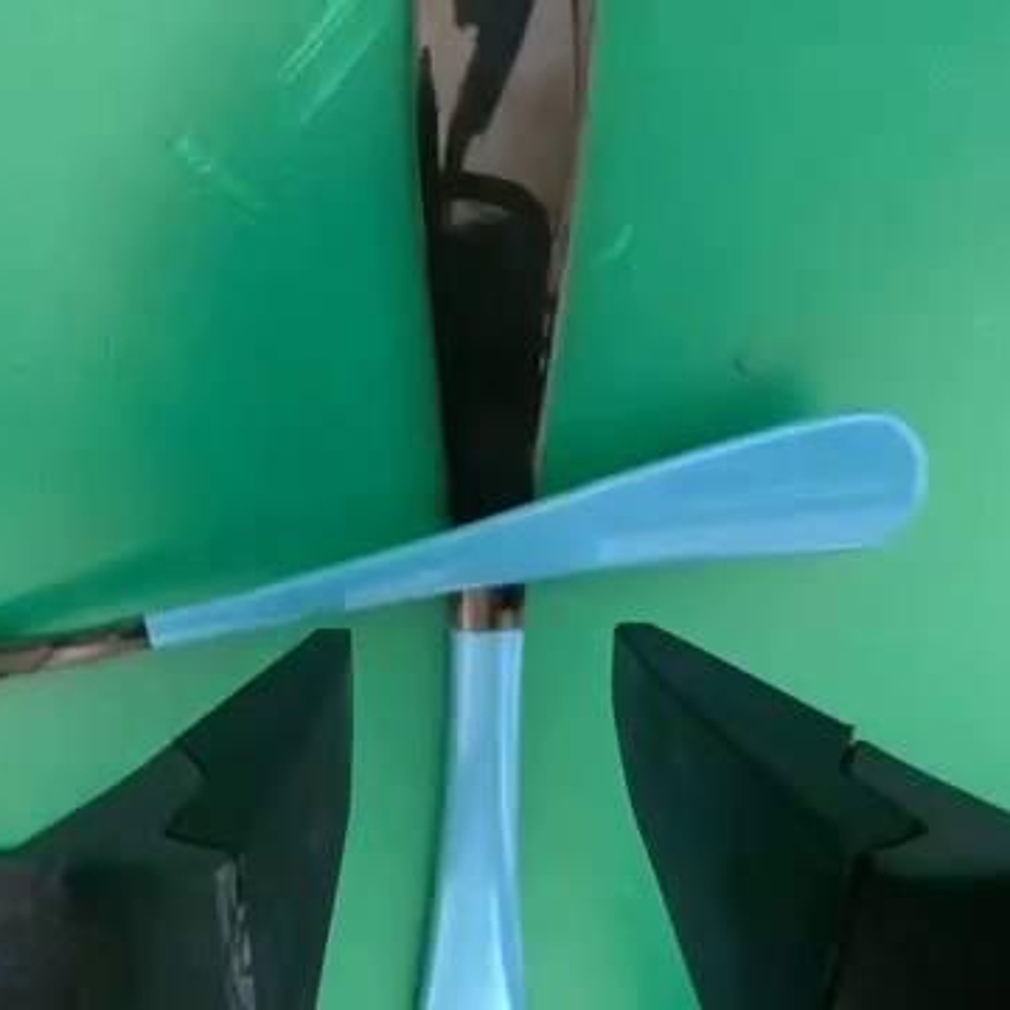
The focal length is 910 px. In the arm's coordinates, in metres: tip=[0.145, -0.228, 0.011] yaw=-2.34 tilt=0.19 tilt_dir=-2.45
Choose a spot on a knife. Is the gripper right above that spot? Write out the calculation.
Knife: pixel (481, 310)
Where the gripper would land: (454, 621)
Error right in the picture ≈ 0.003 m
Error up in the picture ≈ 0.040 m
Picture right, in the arm's axes = (cos(yaw), sin(yaw)) = (cos(-2.34), sin(-2.34)) = (-0.696, -0.718)
Picture up, in the arm's axes = (-sin(yaw), cos(yaw)) = (0.718, -0.696)
Move = error right · picture right + error up · picture up = 0.003 · (-0.696, -0.718) + 0.040 · (0.718, -0.696) = (0.027, -0.030) m
Target = tip + move = (0.145, -0.228) + (0.027, -0.030) = (0.172, -0.258) m
Length of the move = √(0.027² + (-0.030)²) = 0.040 m
Lined up (within 0.02 m)? 0.040 ≥ 0.02, so no
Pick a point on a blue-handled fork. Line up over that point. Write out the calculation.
Blue-handled fork: pixel (332, 573)
Where the gripper would land: (454, 621)
Error right in the picture ≈ -0.016 m
Error up in the picture ≈ 0.008 m
Picture right, in the arm's axes = (cos(yaw), sin(yaw)) = (cos(-2.34), sin(-2.34)) = (-0.696, -0.718)
Picture up, in the arm's axes = (-sin(yaw), cos(yaw)) = (0.718, -0.696)
Move = error right · picture right + error up · picture up = -0.016 · (-0.696, -0.718) + 0.008 · (0.718, -0.696) = (0.017, 0.006) m
Target = tip + move = (0.145, -0.228) + (0.017, 0.006) = (0.162, -0.222) m
Length of the move = √(0.017² + 0.006²) = 0.018 m
Lined up before the move (within 0.02 m)? 0.018 < 0.02, so yes
